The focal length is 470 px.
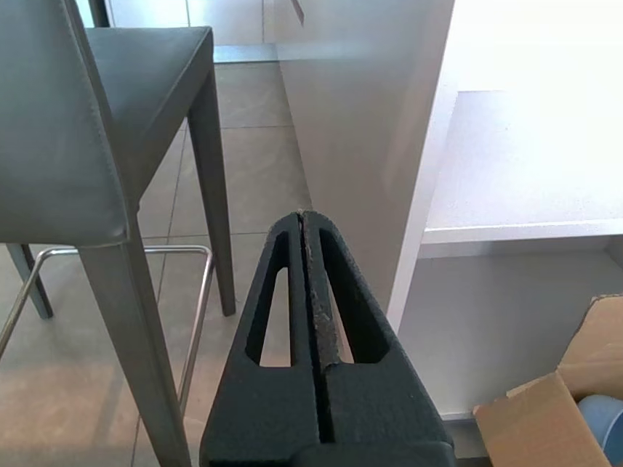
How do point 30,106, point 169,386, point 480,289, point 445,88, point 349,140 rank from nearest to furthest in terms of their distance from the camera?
point 30,106, point 445,88, point 169,386, point 349,140, point 480,289

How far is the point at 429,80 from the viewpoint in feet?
1.236

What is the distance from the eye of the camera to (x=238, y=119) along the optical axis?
65.68 inches

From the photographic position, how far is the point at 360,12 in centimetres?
58.0

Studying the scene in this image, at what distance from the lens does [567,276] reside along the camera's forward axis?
90.2cm

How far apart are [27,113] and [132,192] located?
8.9 centimetres

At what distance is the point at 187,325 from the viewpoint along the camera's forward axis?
928 millimetres

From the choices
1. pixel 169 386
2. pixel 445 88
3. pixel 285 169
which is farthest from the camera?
pixel 285 169

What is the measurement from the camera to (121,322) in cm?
37.2

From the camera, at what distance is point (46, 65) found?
24.0 centimetres

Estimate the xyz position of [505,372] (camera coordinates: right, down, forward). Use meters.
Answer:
(0.289, 0.210, 0.733)

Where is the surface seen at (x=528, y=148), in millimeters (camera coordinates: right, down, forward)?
(207, -82, 475)

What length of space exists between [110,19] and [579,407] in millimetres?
2047

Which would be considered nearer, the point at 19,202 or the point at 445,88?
the point at 19,202

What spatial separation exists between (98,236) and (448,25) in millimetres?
287

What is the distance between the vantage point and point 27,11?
223mm

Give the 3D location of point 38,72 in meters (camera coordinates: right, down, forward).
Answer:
(-0.148, -0.088, 0.241)

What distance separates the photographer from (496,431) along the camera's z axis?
627 millimetres

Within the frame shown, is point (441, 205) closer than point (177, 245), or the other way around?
point (441, 205)

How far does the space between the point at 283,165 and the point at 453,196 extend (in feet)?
3.332

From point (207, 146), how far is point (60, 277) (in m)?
0.564

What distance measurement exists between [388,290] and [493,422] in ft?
0.904

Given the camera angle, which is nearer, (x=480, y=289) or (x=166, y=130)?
(x=166, y=130)
